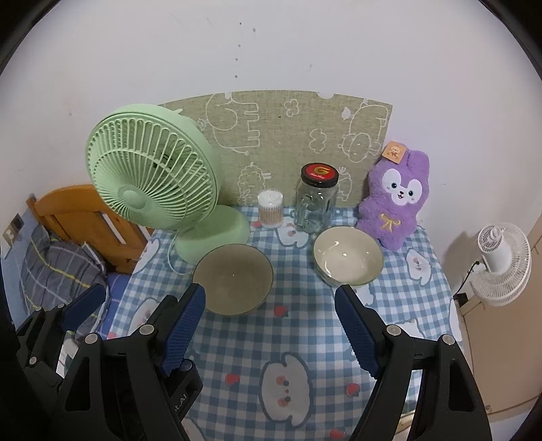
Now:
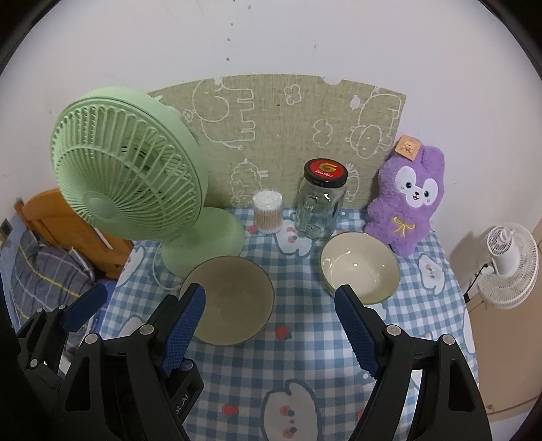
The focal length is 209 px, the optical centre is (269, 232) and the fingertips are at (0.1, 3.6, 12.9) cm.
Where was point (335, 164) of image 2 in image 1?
[327, 168]
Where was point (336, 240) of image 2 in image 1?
[327, 232]
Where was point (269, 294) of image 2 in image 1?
[268, 276]
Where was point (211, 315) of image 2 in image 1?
[218, 292]
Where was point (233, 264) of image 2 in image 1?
[239, 251]
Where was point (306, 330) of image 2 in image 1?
[301, 309]
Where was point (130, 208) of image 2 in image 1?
[159, 200]
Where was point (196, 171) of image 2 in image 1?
[213, 172]
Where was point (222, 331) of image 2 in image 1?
[228, 305]
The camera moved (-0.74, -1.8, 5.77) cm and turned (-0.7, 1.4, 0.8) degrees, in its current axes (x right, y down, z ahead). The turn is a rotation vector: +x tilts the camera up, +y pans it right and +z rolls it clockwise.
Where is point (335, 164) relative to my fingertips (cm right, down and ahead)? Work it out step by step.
Same point in image 1: (327, 168)
Lens distortion: too large to triangulate
Depth ≈ 32.4 cm
Right of the camera ≈ 11.0 cm
Down from the camera ≈ -11.4 cm
From the fingertips = (right, down, depth) − fingertips = (11.0, -11.4, 32.4) − (0.1, 3.6, 12.9) = (10.9, -15.0, 19.5) cm
Between the fingers? no
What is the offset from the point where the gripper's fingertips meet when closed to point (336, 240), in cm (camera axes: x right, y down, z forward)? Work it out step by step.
Same point in image 1: (327, 232)
Lens distortion: too large to triangulate
Depth ≈ 31.3 cm
Right of the camera ≈ 10.4 cm
Down from the camera ≈ 1.1 cm
From the fingertips = (right, down, depth) − fingertips = (10.4, 1.1, 31.3) − (0.1, 3.6, 12.9) = (10.3, -2.5, 18.4) cm
Between the fingers? no
